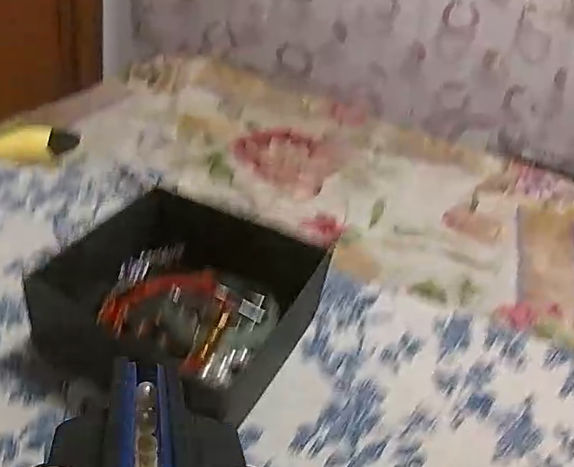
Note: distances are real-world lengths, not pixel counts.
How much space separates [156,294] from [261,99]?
1.234m

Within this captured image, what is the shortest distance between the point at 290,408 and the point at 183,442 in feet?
0.687

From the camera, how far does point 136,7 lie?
7.297ft

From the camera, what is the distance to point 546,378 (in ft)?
1.096

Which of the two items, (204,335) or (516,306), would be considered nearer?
(204,335)

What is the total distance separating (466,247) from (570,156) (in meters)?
1.290

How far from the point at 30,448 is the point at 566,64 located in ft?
6.996

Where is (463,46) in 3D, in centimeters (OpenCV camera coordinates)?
(71.5, -70.2, 192.4)

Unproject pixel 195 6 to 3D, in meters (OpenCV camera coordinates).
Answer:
(-0.355, -0.978, 2.151)

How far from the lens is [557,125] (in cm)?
192.0

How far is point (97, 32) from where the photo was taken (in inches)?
85.78

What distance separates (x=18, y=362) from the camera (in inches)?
10.94

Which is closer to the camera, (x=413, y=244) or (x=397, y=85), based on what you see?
(x=413, y=244)

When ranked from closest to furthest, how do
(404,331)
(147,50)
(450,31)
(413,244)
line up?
(404,331)
(413,244)
(450,31)
(147,50)

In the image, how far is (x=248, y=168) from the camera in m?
1.128

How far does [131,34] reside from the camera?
2299mm

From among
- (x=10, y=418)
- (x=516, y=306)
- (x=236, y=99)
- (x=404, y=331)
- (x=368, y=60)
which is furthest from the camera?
(x=368, y=60)

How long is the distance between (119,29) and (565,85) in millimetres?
1950

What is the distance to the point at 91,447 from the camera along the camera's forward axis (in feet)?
0.280

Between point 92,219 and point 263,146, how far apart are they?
862mm

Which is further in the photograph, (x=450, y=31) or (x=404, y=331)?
(x=450, y=31)

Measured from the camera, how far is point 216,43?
7.262 ft

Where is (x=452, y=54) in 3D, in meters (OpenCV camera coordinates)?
(0.676, -0.678, 1.953)
